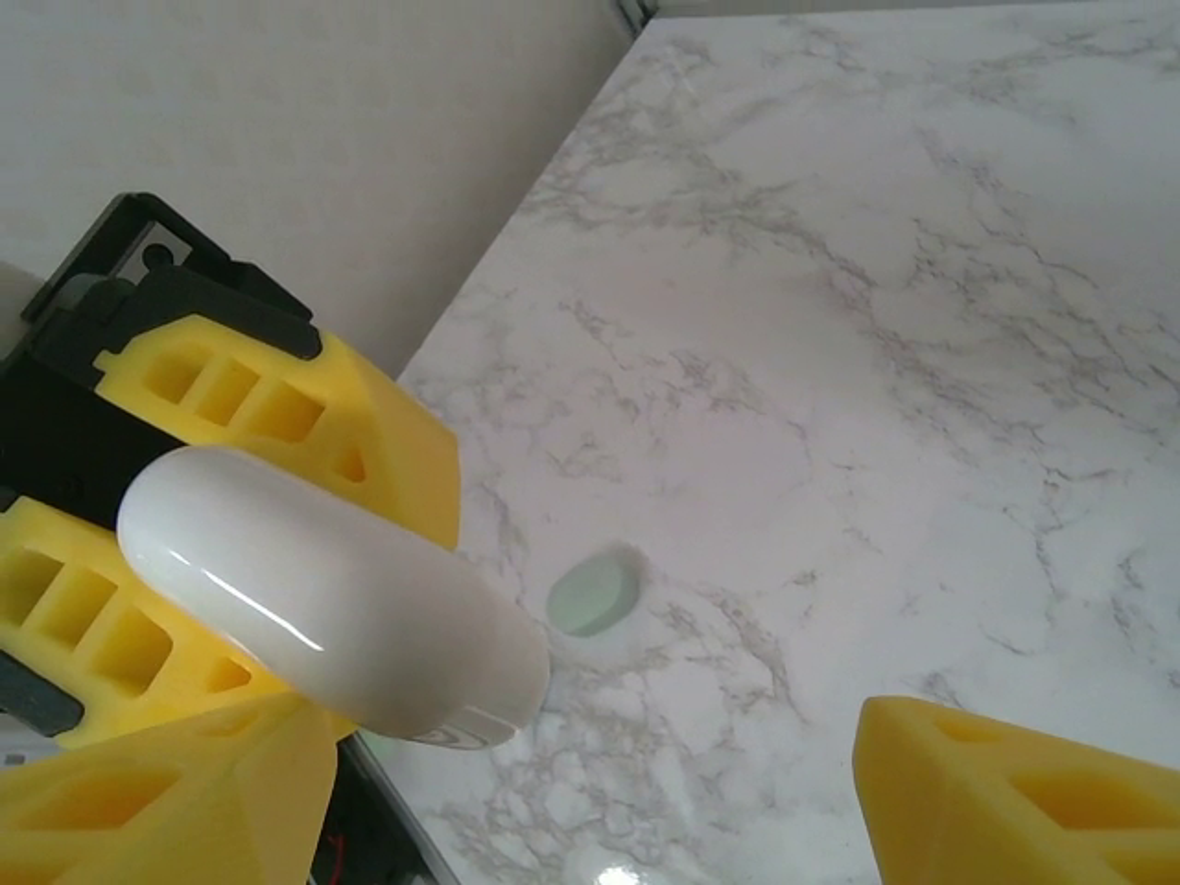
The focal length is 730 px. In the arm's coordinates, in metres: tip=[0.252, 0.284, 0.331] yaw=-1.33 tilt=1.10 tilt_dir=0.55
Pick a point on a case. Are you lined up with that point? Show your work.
Case: pixel (332, 600)
Spot straight below the gripper: (963, 850)
Gap right in the picture ≈ -0.014 m
Gap up in the picture ≈ 0.010 m
Picture right, in the arm's axes = (cos(yaw), sin(yaw)) = (cos(-1.33), sin(-1.33)) = (0.238, -0.971)
Picture up, in the arm's axes = (-sin(yaw), cos(yaw)) = (0.971, 0.238)
Move = gap right × picture right + gap up × picture up = -0.014 × (0.238, -0.971) + 0.010 × (0.971, 0.238) = (0.006, 0.016) m
Target = tip + move = (0.252, 0.284) + (0.006, 0.016) = (0.258, 0.300) m
Distance to move = √(0.006² + 0.016²) = 0.017 m
Lined up (within 0.02 m)? 0.017 < 0.02, so yes
